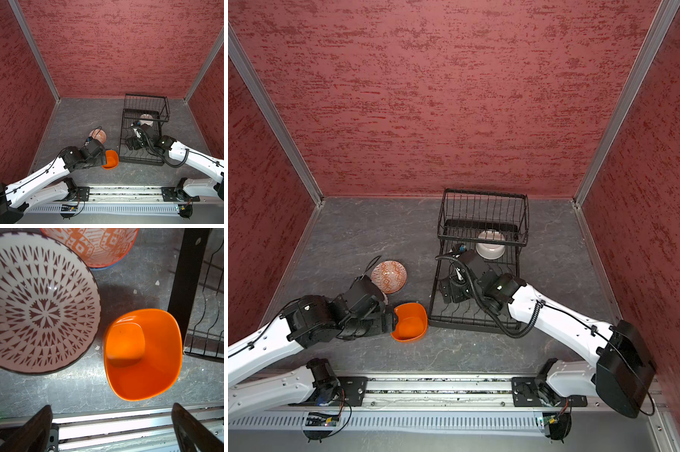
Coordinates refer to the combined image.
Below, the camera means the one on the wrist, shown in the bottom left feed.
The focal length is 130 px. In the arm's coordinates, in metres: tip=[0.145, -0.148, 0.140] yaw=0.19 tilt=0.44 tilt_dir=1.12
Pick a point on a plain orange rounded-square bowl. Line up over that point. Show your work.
Plain orange rounded-square bowl: at (142, 354)
Going straight down, the gripper lands at: (89, 360)
Gap right in the image: about 0.101 m
Gap up in the image: about 0.005 m
Image right, in the arm's axes = (cos(yaw), sin(yaw)) = (cos(0.19), sin(0.19)) = (0.982, 0.189)
Image up, in the arm's axes = (-sin(yaw), cos(yaw)) = (-0.189, 0.982)
Move = gap right * image right + gap up * image up = 0.101 * (0.982, 0.189) + 0.005 * (-0.189, 0.982) = (0.098, 0.024) m
New position = tip + move = (0.145, -0.148) + (0.098, 0.024) = (0.243, -0.124) m
Distance to move = sqrt(0.098^2 + 0.024^2) = 0.101 m
Lined up to begin with (within 0.02 m)? 0.101 >= 0.02, so no
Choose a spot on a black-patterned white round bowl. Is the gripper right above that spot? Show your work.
Black-patterned white round bowl: at (25, 303)
Going straight down, the gripper lands at: (89, 360)
Gap right in the image: about -0.077 m
Gap up in the image: about 0.083 m
Image right, in the arm's axes = (cos(yaw), sin(yaw)) = (cos(0.19), sin(0.19)) = (0.982, 0.189)
Image up, in the arm's axes = (-sin(yaw), cos(yaw)) = (-0.189, 0.982)
Move = gap right * image right + gap up * image up = -0.077 * (0.982, 0.189) + 0.083 * (-0.189, 0.982) = (-0.091, 0.067) m
New position = tip + move = (0.145, -0.148) + (-0.091, 0.067) = (0.054, -0.081) m
Distance to move = sqrt((-0.091)^2 + 0.067^2) = 0.113 m
Lined up (within 0.02 m)? 0.113 >= 0.02, so no
